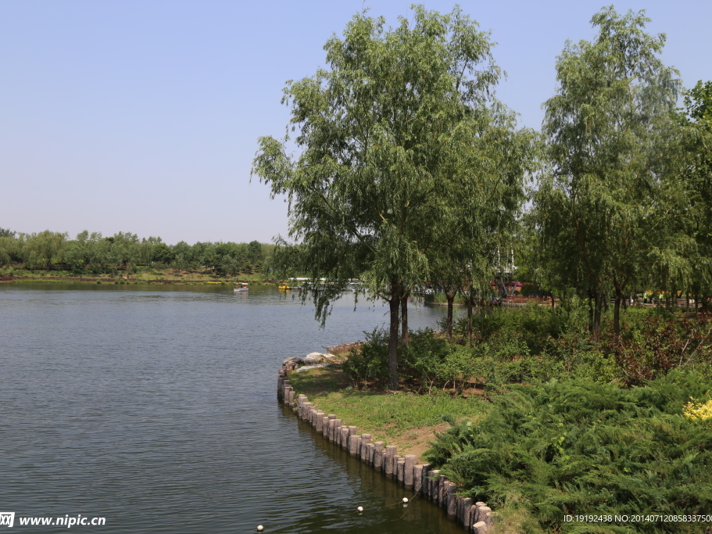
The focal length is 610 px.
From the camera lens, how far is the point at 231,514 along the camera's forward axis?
42.7ft

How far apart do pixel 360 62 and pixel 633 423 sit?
14.3m

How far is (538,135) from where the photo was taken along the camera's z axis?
25.2 meters

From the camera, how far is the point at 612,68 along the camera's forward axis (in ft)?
83.1

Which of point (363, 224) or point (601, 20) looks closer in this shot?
point (363, 224)

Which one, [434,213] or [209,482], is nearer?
[209,482]

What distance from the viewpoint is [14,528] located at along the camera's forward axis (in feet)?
39.9

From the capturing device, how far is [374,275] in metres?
19.8

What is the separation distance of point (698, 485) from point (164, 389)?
2158 centimetres

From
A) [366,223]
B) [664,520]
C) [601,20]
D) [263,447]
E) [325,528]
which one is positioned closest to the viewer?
[664,520]

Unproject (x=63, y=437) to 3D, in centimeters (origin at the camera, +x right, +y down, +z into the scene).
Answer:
(-894, 521, 1847)

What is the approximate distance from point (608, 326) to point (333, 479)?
2070cm

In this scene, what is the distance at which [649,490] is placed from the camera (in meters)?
9.76

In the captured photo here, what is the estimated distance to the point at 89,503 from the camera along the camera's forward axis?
13.3m

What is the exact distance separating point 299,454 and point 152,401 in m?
9.17

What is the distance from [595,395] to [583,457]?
2942mm

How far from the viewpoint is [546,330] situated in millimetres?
28890

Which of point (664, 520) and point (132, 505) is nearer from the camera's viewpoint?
point (664, 520)

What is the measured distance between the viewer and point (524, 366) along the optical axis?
800 inches

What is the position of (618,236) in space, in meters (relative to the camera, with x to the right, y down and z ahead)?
(10.02, -1.16, 23.59)

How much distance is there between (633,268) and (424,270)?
933 centimetres

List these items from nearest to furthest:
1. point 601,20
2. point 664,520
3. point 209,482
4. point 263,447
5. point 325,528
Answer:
point 664,520 → point 325,528 → point 209,482 → point 263,447 → point 601,20

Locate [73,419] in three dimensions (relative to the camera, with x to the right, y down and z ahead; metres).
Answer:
(-9.66, 5.22, 20.69)
